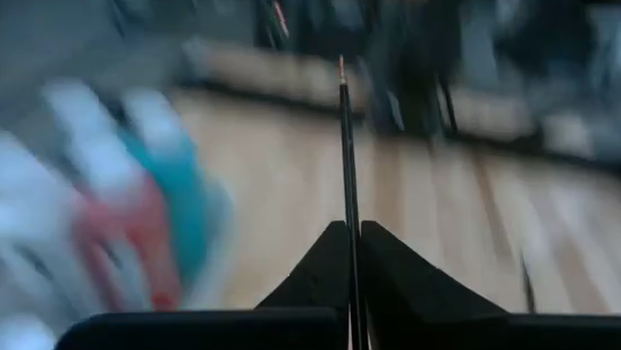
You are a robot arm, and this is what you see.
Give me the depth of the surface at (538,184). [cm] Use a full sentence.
The surface at (538,184) has a depth from the camera of 51.1 cm.
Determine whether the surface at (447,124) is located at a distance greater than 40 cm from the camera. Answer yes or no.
yes
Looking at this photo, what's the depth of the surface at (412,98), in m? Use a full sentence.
The surface at (412,98) lies at roughly 0.551 m from the camera.
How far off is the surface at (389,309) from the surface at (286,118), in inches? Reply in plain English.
Straight-line distance, the surface at (286,118) to the surface at (389,309): 20.0 in.
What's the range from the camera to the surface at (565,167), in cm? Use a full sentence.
In this image, the depth of the surface at (565,167) is roughly 55.1 cm.
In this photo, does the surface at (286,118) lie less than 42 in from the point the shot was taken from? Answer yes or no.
yes
